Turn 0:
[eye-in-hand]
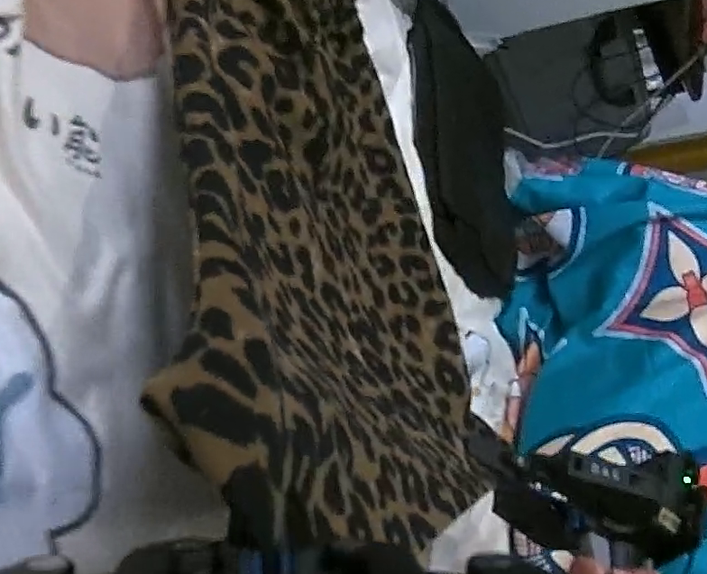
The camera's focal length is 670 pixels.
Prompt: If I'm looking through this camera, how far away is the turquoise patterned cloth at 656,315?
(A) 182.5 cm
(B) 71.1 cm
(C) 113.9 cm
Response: (B) 71.1 cm

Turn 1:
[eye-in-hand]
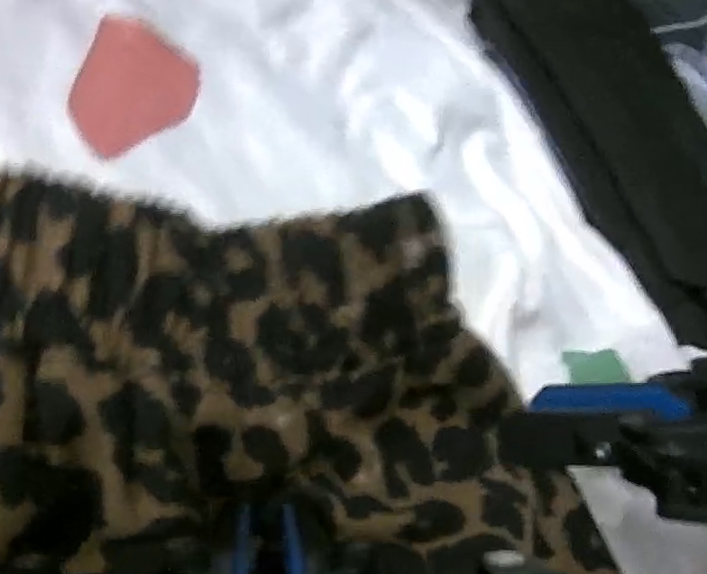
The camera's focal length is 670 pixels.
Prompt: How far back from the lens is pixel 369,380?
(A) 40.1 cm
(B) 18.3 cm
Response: (B) 18.3 cm

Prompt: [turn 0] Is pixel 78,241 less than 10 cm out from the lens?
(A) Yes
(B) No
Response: (B) No

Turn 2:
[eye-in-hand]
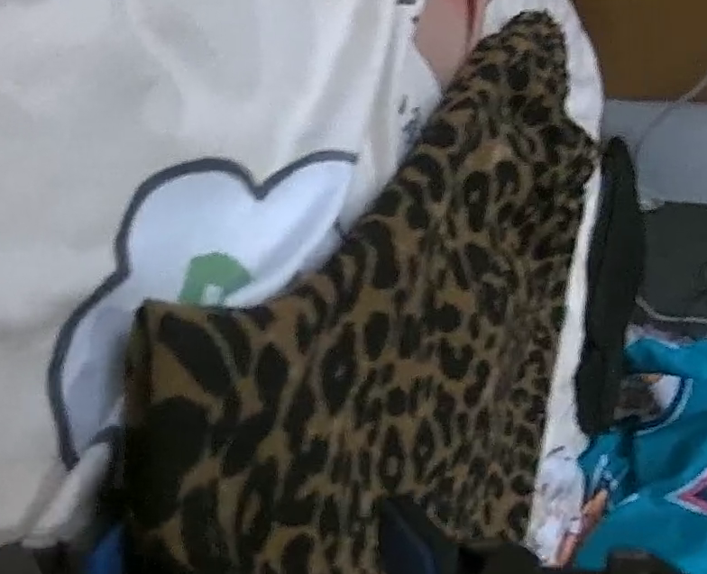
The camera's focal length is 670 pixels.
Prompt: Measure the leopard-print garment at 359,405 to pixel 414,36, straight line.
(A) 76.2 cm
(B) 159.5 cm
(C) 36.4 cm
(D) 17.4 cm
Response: (D) 17.4 cm

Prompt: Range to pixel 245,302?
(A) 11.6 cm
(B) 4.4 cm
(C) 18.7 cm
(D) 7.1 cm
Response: (C) 18.7 cm

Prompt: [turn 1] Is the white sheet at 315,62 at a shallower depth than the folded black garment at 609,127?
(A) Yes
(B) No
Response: (A) Yes

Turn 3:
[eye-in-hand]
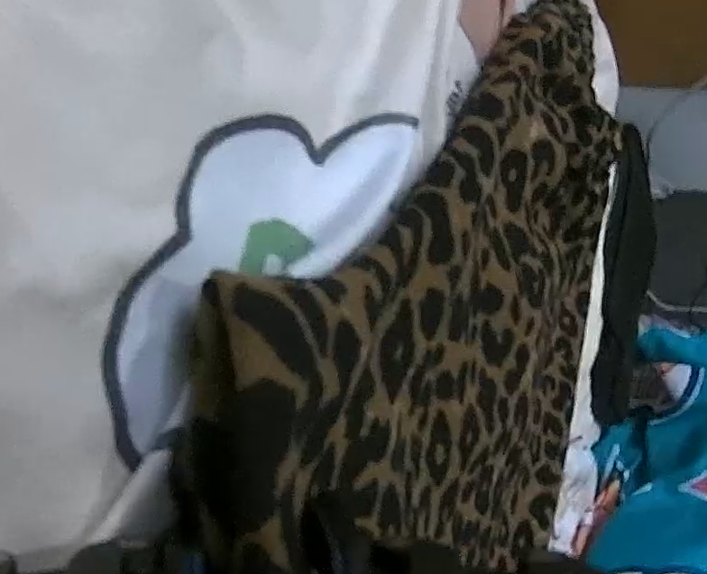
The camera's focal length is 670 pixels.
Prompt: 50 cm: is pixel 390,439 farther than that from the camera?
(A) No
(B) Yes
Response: (A) No

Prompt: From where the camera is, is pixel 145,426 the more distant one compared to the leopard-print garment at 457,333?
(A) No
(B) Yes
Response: (A) No

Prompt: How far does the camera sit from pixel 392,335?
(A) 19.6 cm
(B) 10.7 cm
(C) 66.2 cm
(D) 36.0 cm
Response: (A) 19.6 cm

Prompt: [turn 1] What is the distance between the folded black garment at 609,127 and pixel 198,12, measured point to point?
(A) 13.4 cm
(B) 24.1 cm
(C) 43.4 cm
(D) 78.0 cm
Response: (B) 24.1 cm

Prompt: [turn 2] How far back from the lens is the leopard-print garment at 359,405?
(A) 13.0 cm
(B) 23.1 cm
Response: (B) 23.1 cm

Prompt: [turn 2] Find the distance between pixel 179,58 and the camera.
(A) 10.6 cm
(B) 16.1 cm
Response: (B) 16.1 cm

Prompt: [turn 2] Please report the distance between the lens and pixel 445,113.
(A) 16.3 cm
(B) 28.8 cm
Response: (B) 28.8 cm

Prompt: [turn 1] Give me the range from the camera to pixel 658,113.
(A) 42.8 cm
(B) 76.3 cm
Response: (A) 42.8 cm

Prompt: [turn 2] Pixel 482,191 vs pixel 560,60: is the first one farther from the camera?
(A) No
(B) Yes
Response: (A) No

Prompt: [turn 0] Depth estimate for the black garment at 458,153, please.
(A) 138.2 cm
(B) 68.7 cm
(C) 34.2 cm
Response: (B) 68.7 cm

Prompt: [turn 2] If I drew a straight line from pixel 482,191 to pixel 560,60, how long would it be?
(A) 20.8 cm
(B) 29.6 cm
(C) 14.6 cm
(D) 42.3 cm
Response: (C) 14.6 cm

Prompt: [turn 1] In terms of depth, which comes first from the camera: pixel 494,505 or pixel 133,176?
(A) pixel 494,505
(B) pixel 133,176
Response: (A) pixel 494,505

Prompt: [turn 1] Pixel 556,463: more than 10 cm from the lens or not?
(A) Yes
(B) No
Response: (A) Yes

